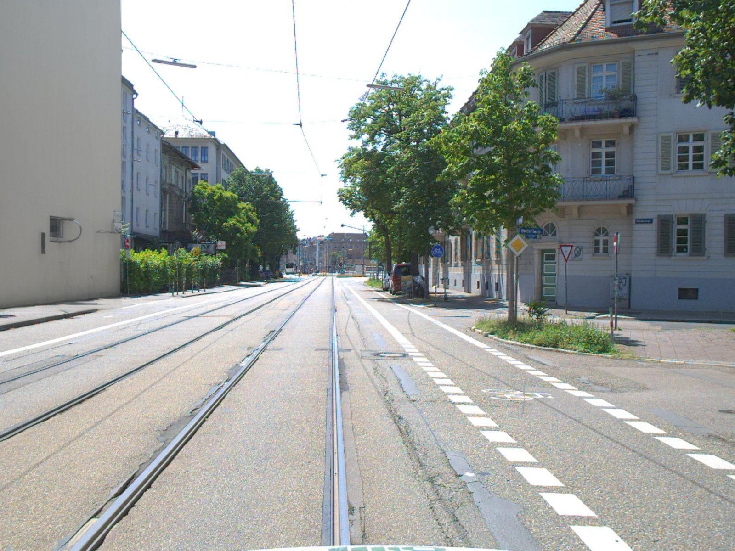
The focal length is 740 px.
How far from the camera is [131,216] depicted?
201 ft

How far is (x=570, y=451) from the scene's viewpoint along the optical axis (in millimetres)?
6712

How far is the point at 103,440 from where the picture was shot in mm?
6747

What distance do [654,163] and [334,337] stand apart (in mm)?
20041

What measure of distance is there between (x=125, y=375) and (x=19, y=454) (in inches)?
194

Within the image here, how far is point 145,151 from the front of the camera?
6667cm

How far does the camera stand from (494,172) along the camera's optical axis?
804 inches

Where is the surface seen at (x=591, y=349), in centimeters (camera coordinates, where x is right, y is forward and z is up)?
(472, 1580, -148)

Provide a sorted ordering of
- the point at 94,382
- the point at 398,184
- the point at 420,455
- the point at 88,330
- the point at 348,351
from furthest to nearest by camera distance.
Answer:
the point at 398,184, the point at 88,330, the point at 348,351, the point at 94,382, the point at 420,455

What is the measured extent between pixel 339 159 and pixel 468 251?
1069cm

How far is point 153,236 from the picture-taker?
228 ft

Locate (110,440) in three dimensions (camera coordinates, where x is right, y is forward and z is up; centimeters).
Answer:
(-235, 672, -144)

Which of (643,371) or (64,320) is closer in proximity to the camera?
(643,371)

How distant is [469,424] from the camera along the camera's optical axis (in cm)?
776

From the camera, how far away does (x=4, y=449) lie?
252 inches

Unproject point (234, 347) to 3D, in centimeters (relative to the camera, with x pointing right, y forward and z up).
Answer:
(-264, 1475, -138)

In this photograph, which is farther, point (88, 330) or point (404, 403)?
point (88, 330)

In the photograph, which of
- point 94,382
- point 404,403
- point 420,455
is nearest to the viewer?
point 420,455

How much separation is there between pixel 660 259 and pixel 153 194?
50787mm

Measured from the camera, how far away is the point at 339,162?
155ft

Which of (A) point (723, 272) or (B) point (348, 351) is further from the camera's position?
(A) point (723, 272)

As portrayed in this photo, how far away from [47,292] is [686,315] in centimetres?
2567

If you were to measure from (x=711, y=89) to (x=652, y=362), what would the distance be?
480 centimetres
